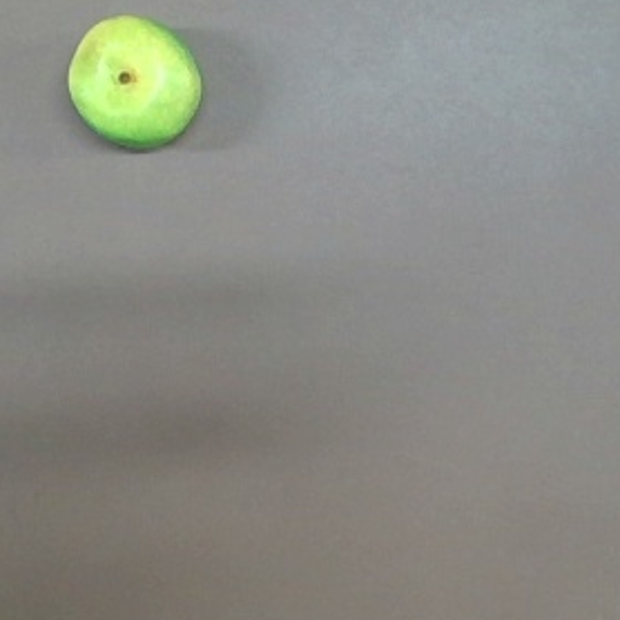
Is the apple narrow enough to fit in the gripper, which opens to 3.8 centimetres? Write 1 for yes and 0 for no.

0

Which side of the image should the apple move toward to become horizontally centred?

Right.

